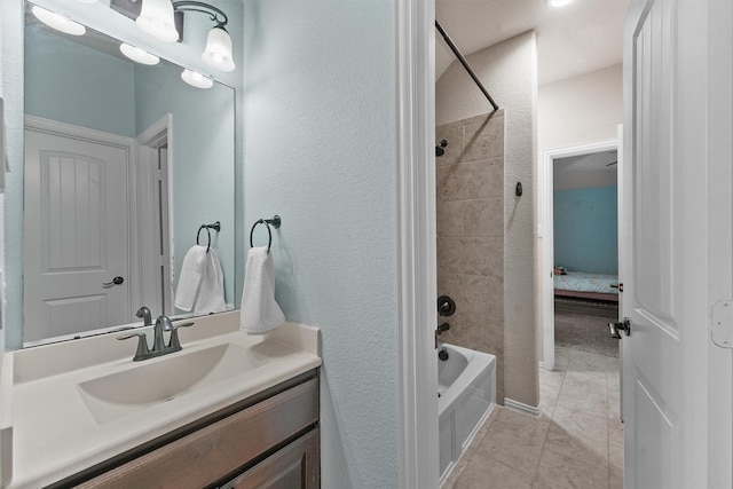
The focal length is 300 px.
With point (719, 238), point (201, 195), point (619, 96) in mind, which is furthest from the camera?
point (619, 96)

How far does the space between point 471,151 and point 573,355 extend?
240cm

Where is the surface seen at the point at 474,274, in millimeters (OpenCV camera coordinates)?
(816, 225, 2299)

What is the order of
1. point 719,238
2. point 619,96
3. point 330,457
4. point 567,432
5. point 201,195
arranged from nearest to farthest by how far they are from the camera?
point 719,238
point 330,457
point 201,195
point 567,432
point 619,96

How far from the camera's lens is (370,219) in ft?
3.19

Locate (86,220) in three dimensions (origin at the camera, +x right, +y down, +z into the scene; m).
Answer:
(-0.97, -0.08, 1.05)

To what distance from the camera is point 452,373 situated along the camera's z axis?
7.41ft

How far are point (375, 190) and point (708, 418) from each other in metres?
0.92

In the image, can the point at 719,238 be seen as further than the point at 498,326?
No

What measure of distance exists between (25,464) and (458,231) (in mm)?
2301

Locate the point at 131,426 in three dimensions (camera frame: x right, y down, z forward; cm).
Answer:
(-54, 41, 69)

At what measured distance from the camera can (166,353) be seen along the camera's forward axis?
1.11 meters

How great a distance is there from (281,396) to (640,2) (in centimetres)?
176

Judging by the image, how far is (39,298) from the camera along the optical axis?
3.13 feet

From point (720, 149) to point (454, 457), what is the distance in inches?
66.0

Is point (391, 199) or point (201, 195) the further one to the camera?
point (201, 195)

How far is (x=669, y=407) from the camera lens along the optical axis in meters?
0.78

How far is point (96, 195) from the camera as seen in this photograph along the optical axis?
1.07 meters

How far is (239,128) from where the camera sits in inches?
56.5

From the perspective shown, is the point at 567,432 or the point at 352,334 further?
the point at 567,432

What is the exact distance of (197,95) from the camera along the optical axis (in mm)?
1319

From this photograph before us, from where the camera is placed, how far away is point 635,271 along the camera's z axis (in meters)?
1.08

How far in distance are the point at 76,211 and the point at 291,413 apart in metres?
1.00
